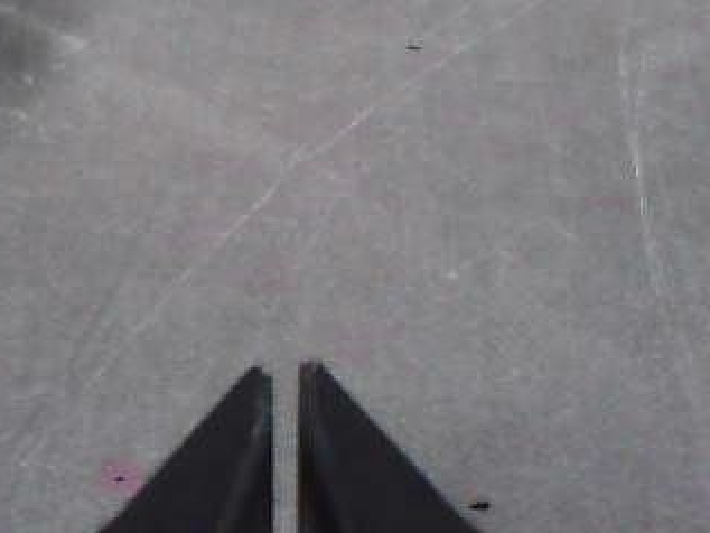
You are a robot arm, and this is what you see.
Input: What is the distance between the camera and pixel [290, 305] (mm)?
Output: Pixel [290, 305] appears at a camera distance of 308 mm.
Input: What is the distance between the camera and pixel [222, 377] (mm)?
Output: Pixel [222, 377] appears at a camera distance of 283 mm.
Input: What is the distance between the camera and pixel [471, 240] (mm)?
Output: Pixel [471, 240] appears at a camera distance of 342 mm.
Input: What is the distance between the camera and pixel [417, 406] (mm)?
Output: Pixel [417, 406] appears at a camera distance of 283 mm.
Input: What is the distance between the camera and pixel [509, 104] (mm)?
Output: Pixel [509, 104] appears at a camera distance of 414 mm.
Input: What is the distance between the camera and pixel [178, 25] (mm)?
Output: Pixel [178, 25] appears at a camera distance of 440 mm.
